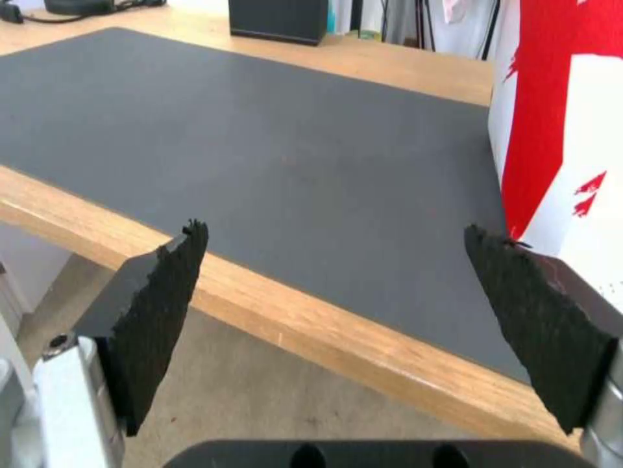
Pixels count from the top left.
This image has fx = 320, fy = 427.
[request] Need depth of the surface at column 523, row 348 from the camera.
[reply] about 9.9 cm
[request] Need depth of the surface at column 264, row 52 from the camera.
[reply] about 63.7 cm
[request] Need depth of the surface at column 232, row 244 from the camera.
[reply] about 27.0 cm
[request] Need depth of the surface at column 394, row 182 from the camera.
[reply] about 34.4 cm
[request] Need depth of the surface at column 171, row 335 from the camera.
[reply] about 10.0 cm
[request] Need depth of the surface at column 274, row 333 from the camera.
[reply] about 22.7 cm
